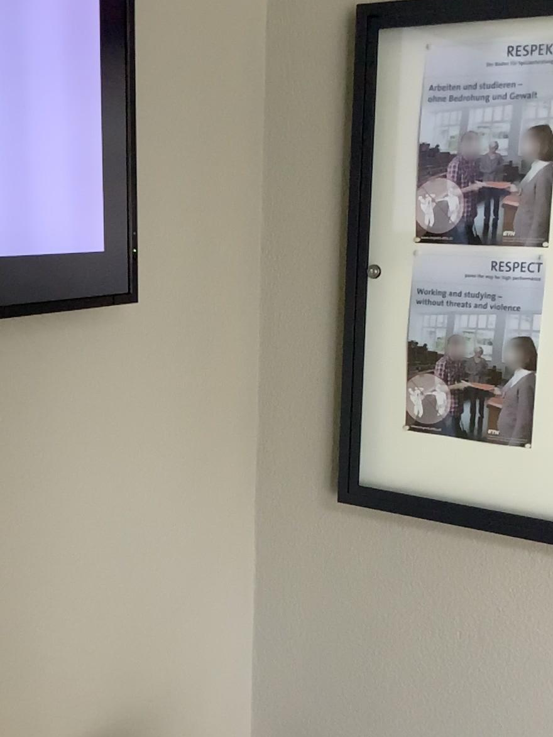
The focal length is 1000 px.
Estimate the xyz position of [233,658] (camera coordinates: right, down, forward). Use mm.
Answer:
(-113, 762, 2599)

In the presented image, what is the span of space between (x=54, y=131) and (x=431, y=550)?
128 cm

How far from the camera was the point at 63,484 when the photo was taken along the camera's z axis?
197cm

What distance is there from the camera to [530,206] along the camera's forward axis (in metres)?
2.12

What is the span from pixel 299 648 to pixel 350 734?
251 mm

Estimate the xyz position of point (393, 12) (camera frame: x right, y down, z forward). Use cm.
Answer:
(25, -75, 216)

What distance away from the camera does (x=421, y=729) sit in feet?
8.00

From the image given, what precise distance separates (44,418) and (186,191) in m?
0.63

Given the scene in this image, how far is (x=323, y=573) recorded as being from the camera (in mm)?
2528

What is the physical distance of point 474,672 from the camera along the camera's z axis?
2.34 m

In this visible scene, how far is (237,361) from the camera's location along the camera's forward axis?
2471 millimetres

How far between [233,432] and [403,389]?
0.44m

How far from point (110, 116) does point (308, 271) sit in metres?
0.70

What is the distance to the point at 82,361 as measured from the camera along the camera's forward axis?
1983mm

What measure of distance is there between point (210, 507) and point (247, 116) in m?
0.94

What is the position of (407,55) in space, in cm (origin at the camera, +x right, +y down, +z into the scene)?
(28, -67, 220)

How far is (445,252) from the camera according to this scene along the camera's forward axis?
7.36 ft

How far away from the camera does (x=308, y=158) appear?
2382 mm
